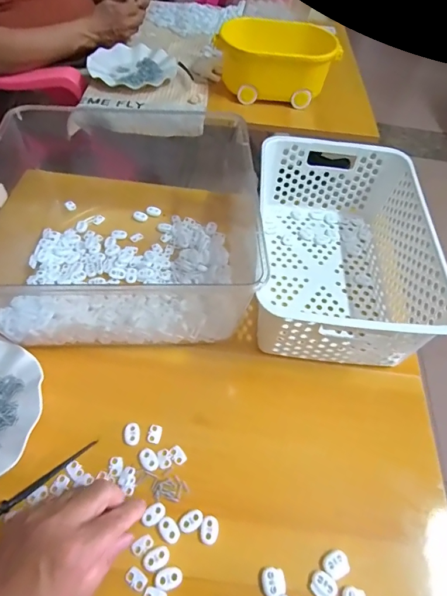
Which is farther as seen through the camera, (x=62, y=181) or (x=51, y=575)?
(x=62, y=181)

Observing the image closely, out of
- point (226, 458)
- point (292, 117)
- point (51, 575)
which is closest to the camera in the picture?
point (51, 575)

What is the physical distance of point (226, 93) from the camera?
33.17 inches

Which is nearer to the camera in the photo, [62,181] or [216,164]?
[62,181]

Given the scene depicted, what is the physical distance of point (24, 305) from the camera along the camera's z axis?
1.488ft

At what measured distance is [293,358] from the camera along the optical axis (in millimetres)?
477

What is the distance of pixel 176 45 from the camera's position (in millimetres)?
944

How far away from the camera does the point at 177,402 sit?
1.487 feet

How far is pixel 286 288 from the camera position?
1.771ft

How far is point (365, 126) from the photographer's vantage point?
83.3 centimetres

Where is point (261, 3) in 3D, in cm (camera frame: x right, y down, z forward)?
(10.0, -77.7, 104.1)

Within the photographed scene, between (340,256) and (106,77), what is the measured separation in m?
0.610

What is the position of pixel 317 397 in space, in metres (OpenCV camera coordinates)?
(0.112, 0.118, 0.467)

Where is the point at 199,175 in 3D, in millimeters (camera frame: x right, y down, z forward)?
(-56, -292, 939)

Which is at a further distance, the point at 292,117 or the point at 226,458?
the point at 292,117

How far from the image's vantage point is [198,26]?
3.304 feet

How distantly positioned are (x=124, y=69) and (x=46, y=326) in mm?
664

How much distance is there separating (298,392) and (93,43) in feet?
2.898

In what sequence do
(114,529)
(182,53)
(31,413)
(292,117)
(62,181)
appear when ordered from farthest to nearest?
(182,53), (292,117), (62,181), (31,413), (114,529)

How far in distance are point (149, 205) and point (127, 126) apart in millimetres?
271

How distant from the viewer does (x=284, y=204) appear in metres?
0.629

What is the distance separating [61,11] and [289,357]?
97.8cm
